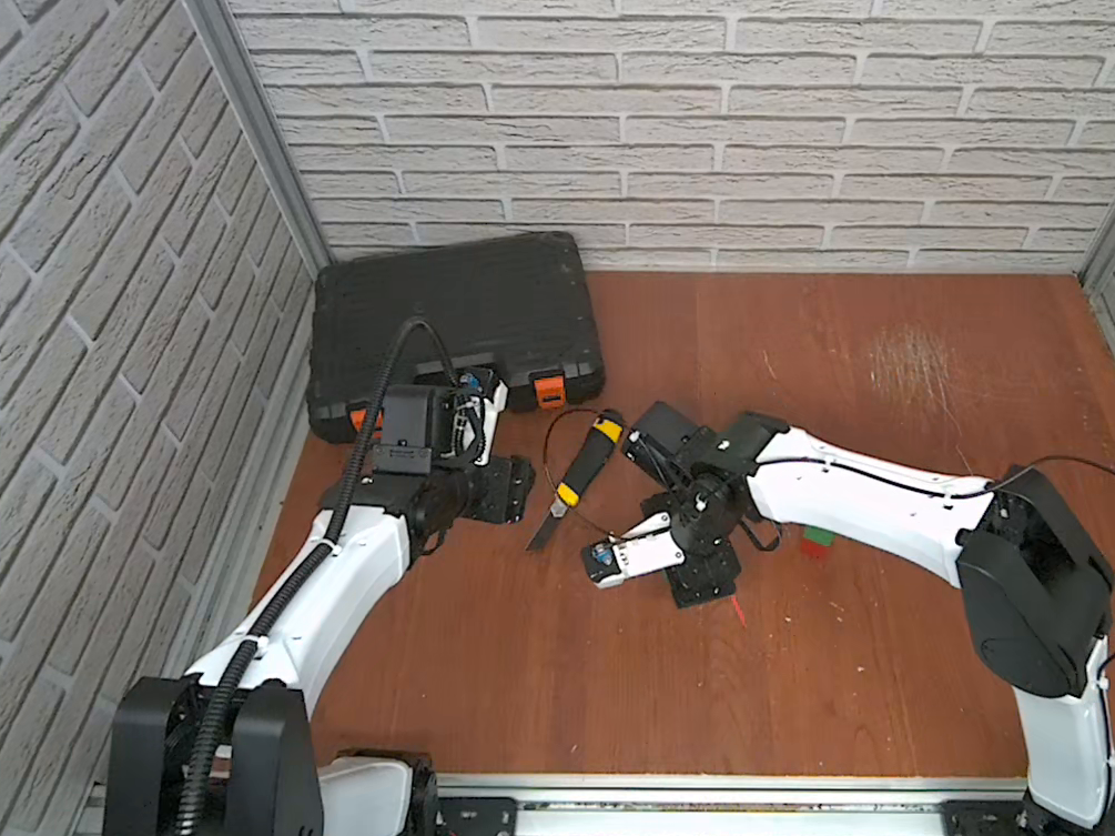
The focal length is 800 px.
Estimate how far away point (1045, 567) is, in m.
0.543
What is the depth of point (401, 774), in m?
0.641
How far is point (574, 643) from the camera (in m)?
0.879
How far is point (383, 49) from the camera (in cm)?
99.2
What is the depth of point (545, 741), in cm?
81.6
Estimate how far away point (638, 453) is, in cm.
73.7
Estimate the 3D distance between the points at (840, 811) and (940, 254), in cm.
80.5
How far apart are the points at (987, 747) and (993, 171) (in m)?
0.745
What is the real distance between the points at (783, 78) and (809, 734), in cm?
76.9
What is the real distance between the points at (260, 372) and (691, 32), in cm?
72.7
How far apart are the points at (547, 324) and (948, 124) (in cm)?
60.3
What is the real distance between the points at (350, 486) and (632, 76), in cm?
64.2
